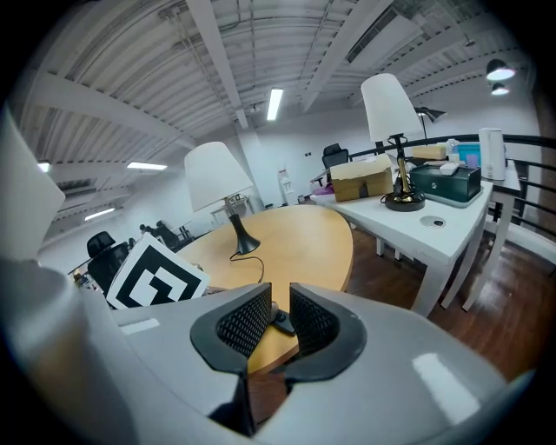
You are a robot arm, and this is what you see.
Operator: For my depth test, please say which of the switch seen at 281,320 and the point at 306,206 is the farther object.
Robot: point at 306,206
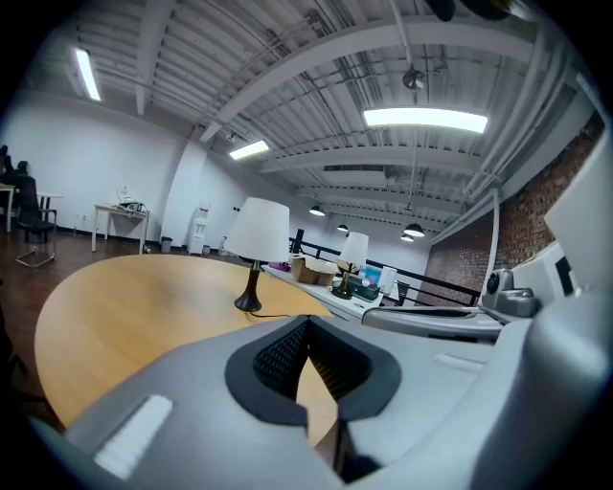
Operator: For my depth test, please say which of the point at 351,257 and the lamp seen at 258,230 is the farther object.
Robot: point at 351,257
